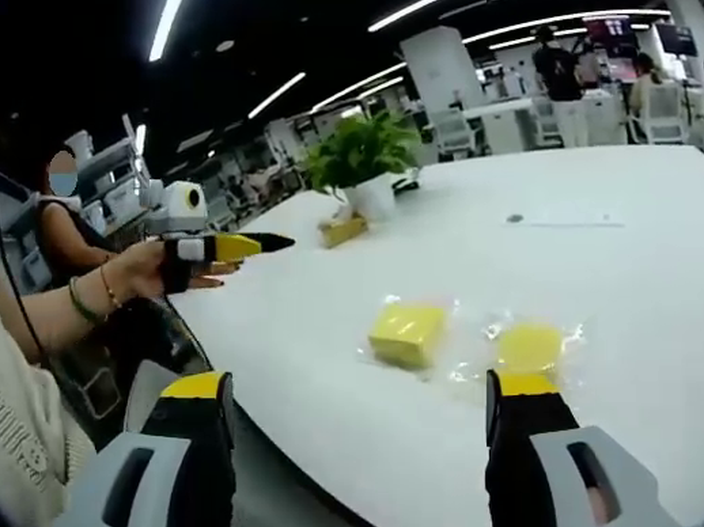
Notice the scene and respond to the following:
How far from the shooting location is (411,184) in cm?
100.2

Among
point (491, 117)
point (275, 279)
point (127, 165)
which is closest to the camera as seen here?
point (275, 279)

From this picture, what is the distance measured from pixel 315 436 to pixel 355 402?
6.7 cm

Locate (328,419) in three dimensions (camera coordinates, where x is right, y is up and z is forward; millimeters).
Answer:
(-31, -196, 324)

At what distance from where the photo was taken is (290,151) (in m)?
5.27

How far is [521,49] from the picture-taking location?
147.12 inches

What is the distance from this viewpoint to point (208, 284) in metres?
0.35

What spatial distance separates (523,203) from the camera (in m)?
0.59

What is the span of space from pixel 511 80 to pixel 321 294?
572.5 centimetres

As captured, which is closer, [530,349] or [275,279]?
[530,349]

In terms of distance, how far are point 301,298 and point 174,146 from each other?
558.5cm

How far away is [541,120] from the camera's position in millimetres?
2215

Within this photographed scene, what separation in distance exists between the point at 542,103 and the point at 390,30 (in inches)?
136.07

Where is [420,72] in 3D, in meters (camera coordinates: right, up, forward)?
(1.315, 3.675, 4.546)

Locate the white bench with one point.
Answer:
[655, 254]

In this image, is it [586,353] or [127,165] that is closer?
[586,353]

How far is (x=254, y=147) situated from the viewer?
16.749ft

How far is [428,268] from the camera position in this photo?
1.742ft
